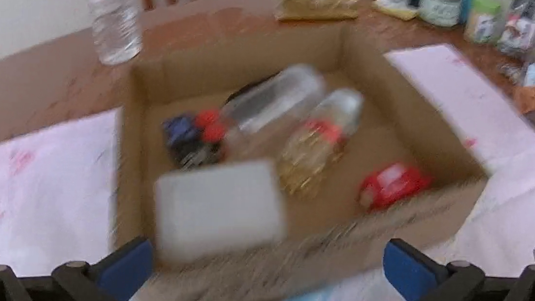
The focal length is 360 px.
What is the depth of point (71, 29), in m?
1.119
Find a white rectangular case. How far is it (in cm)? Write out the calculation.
Pixel: (219, 209)
Edges: (155, 222), (283, 200)
Size in the image = √((283 - 155)² + (222 - 200)²) = 130 px
True size ≈ 8.7 cm
Distance from the camera = focal length · true size / size in the image = 360 · 8.7 / 130 = 24.1 cm
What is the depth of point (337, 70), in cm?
42.4
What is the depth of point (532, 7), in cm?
40.5
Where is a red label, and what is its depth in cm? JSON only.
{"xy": [325, 132], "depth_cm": 27.7}
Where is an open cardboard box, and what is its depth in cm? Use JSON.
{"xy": [432, 213], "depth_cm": 21.9}
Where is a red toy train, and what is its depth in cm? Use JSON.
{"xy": [391, 184], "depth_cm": 26.1}
